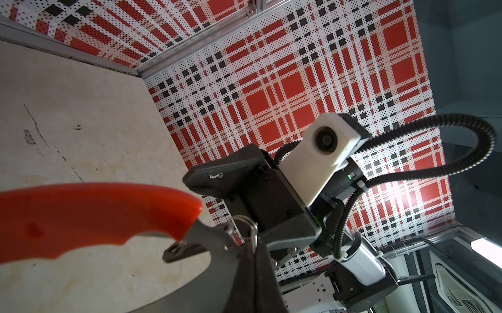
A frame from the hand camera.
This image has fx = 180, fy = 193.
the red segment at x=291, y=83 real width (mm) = 69
